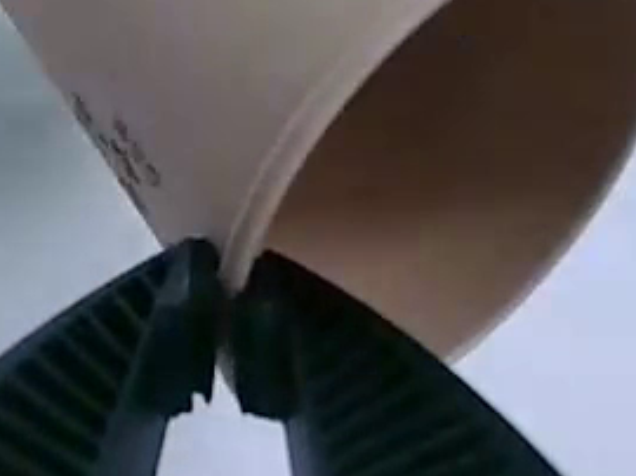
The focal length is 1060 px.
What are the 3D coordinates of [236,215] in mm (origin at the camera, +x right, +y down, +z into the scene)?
(-9, -3, 124)

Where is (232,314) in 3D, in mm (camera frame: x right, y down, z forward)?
(-10, 9, 126)

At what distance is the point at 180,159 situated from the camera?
134mm

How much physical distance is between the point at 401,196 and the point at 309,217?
0.055ft

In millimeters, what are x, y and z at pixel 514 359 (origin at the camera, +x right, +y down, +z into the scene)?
(50, 31, 277)

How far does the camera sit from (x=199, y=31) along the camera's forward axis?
0.13 metres

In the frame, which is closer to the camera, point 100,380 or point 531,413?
point 100,380

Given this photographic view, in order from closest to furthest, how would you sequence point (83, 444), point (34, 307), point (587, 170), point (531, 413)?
point (83, 444) < point (587, 170) < point (34, 307) < point (531, 413)

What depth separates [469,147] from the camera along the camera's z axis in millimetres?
179

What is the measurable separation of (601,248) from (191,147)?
18.5cm

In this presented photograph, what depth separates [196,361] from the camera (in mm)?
123

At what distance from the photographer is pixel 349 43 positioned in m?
0.11

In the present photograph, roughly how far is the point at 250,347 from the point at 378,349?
15 millimetres

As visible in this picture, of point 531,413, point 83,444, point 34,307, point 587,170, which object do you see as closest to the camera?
point 83,444

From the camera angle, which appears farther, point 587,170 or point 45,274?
point 45,274

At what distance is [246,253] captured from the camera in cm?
12.5

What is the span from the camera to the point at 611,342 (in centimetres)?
29.2

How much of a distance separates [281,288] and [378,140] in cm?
6.7

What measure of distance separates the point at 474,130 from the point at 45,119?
95 millimetres

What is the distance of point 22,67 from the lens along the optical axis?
219 mm

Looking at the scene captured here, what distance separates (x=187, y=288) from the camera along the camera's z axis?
121 millimetres

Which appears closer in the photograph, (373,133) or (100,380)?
(100,380)
